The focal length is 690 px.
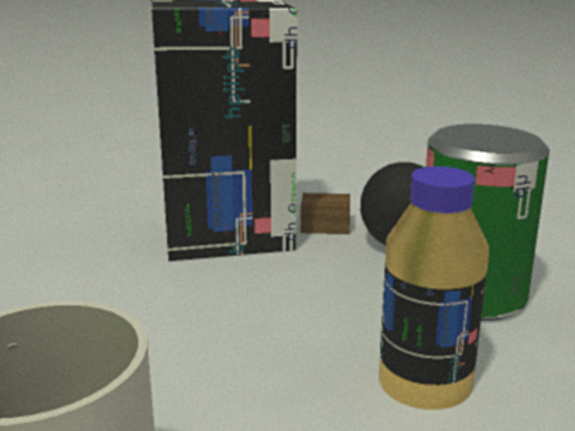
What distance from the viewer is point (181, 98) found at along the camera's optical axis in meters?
0.462

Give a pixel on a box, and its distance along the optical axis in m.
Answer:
[226,125], 0.474 m

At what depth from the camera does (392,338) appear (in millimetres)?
347

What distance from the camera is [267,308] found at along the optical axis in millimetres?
444

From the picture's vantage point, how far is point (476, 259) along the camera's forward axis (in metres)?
0.322

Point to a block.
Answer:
[325, 214]

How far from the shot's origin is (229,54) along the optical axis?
456 millimetres

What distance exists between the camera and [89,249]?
1.726 ft

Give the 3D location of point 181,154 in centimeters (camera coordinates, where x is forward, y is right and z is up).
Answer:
(47.7, -7.1, 4.2)

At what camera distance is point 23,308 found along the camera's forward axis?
0.271 metres

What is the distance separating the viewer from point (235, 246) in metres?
0.510

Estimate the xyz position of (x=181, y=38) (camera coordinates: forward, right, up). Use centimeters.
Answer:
(44.7, -6.7, 11.4)
